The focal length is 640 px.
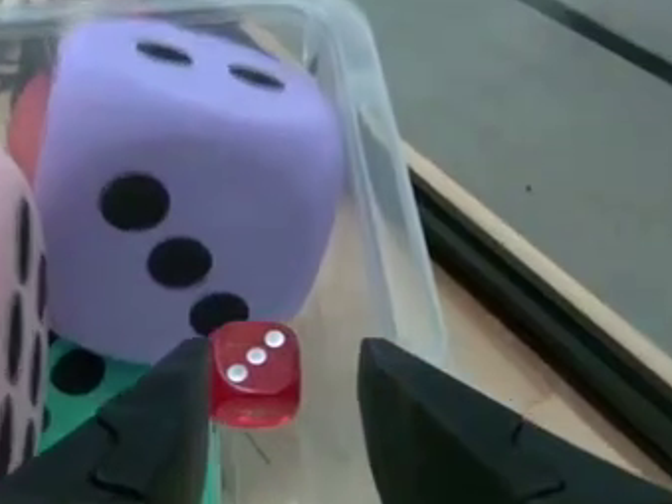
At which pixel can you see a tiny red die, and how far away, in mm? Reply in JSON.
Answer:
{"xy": [254, 376], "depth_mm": 110}

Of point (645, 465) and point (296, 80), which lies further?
point (645, 465)

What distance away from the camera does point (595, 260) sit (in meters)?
1.304

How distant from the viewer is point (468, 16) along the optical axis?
1.752 metres

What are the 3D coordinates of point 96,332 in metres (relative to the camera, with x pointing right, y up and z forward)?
(-0.066, -0.022, 0.169)

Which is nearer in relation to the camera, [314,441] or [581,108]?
[314,441]

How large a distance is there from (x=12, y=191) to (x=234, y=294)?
0.241ft

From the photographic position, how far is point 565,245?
132.2cm

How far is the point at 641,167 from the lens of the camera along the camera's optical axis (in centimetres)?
145.7

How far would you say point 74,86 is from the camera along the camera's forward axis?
14.7 cm

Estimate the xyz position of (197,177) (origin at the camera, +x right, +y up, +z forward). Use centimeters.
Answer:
(-3.4, 1.8, 15.3)

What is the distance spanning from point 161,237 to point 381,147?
60 millimetres

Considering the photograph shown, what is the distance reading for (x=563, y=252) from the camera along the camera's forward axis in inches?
51.52

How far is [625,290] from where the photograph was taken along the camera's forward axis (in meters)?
1.268

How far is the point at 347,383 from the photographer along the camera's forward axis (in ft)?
0.953

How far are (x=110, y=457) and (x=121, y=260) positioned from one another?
0.104 meters

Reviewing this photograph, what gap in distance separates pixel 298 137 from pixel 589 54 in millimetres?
1688

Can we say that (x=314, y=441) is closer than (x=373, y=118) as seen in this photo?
No
